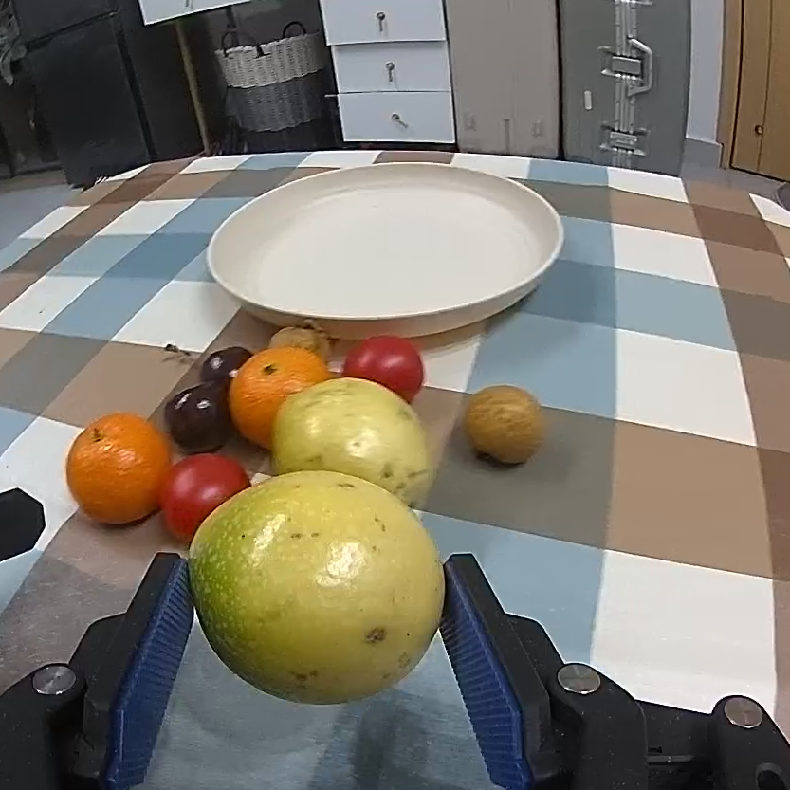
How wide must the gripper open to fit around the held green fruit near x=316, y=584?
About 4.9 cm
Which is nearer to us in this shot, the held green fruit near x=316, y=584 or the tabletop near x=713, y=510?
The held green fruit
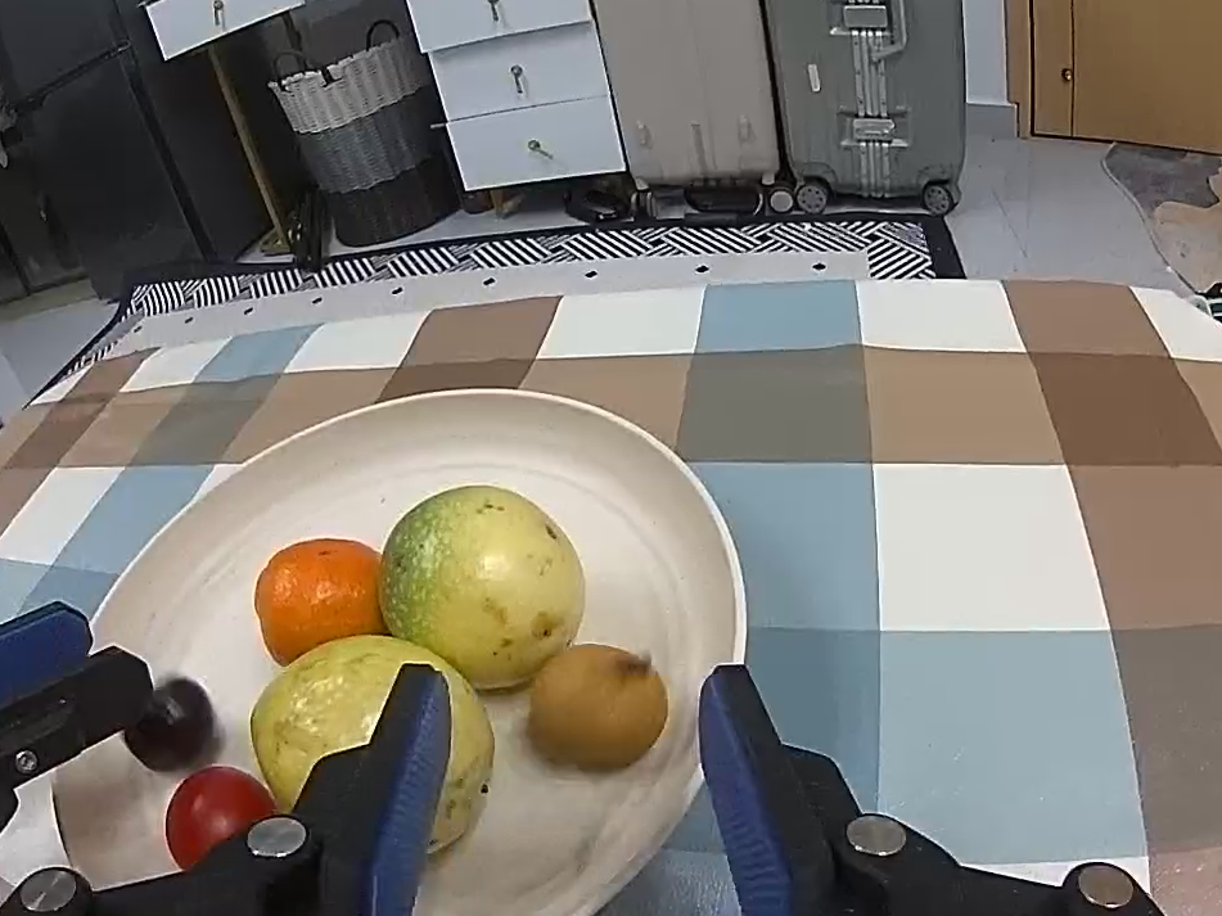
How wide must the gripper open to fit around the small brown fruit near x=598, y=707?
About 3.4 cm
